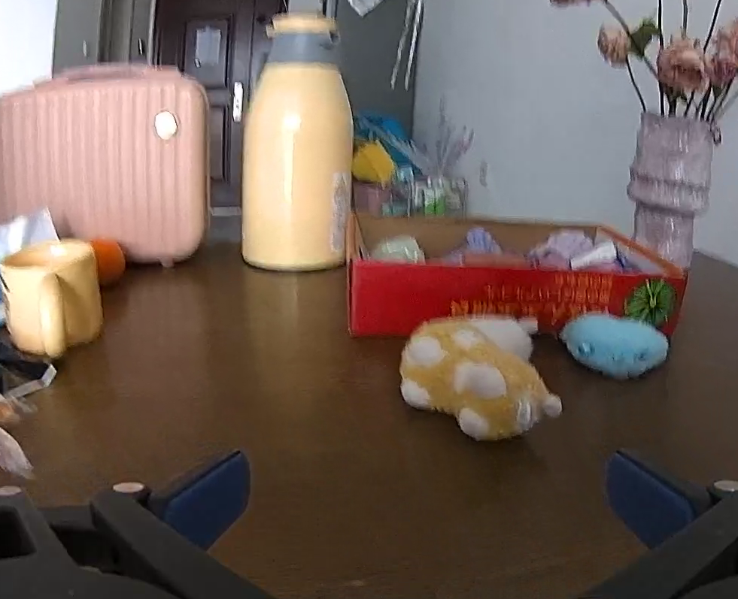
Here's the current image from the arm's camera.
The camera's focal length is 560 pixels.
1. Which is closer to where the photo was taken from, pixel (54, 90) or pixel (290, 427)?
pixel (290, 427)
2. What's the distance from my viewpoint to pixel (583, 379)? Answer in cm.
42.8 cm
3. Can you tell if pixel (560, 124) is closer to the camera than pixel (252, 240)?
no
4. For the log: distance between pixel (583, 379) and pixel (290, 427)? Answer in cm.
23.6 cm
